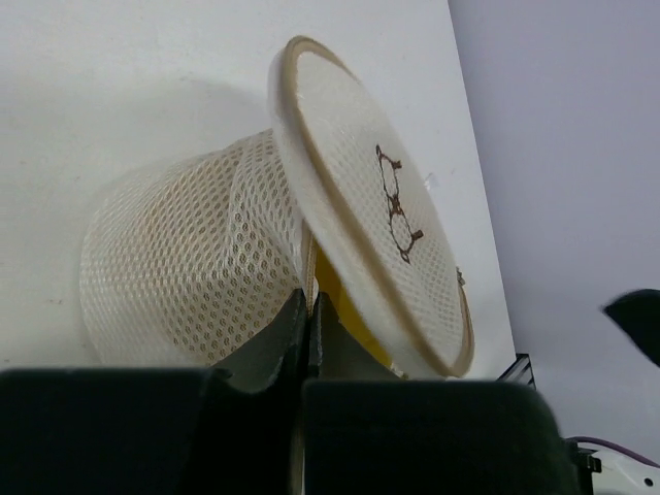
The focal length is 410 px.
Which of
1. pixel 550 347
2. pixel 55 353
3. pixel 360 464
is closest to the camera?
pixel 360 464

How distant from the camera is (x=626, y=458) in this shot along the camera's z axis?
1.359ft

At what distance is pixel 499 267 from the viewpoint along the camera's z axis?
71.6 centimetres

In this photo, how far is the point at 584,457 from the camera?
42.1cm

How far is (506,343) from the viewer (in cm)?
68.8

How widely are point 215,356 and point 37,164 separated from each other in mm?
156

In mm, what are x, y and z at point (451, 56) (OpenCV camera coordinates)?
(212, -335, 691)

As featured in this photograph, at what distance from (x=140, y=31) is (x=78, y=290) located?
7.14 inches

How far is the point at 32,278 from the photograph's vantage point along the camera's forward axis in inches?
8.28

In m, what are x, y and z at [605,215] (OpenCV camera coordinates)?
(0.443, -0.056, 0.638)

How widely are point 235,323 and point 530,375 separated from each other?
0.75 metres

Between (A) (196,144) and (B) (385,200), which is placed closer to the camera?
(B) (385,200)

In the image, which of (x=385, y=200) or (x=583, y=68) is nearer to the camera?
(x=385, y=200)

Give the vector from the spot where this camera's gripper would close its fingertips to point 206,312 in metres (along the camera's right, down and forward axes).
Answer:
(-0.043, 0.007, 0.012)

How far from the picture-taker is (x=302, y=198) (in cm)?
12.1

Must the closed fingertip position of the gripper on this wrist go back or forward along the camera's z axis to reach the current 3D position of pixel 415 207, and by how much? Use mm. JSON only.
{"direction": "forward", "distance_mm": 55}

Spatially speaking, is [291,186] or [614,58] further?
[614,58]

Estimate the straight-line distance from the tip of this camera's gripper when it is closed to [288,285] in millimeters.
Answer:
10

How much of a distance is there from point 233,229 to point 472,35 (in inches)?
30.25

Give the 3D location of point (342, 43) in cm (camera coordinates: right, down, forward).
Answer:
(1.6, -23.4, 45.5)

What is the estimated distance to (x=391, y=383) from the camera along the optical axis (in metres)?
0.03

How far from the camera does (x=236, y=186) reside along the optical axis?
15.4cm

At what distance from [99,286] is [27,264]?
0.04m

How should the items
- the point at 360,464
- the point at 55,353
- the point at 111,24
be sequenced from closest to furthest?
the point at 360,464 < the point at 55,353 < the point at 111,24

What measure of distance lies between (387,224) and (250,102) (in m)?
0.23

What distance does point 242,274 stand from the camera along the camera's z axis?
152 millimetres

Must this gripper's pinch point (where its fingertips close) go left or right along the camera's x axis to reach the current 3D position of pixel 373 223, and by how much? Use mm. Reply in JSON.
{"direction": "right", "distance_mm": 22}
